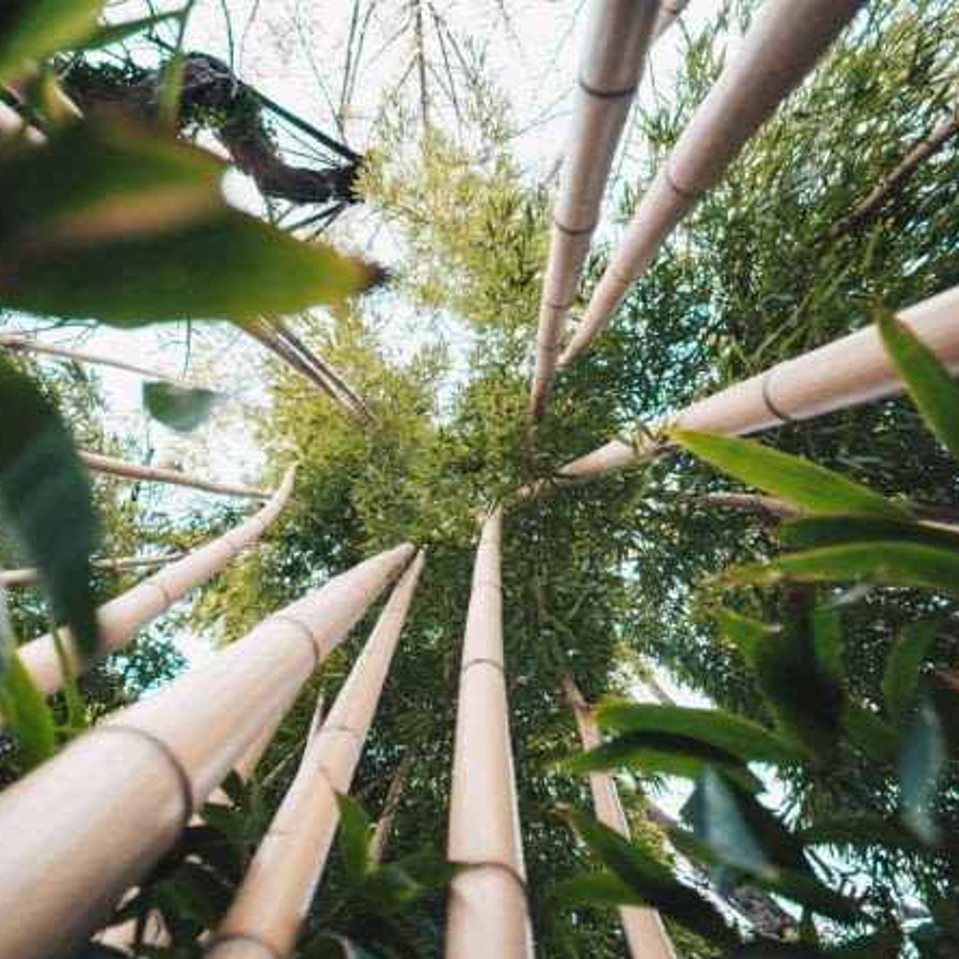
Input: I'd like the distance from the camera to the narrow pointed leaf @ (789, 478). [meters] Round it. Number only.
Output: 0.29
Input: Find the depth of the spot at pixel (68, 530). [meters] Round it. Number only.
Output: 0.16
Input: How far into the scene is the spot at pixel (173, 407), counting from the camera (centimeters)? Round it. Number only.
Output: 20
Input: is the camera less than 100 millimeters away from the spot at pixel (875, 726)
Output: No.
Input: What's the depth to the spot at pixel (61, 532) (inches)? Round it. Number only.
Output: 6
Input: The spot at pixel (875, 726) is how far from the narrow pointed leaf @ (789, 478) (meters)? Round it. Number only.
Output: 0.10
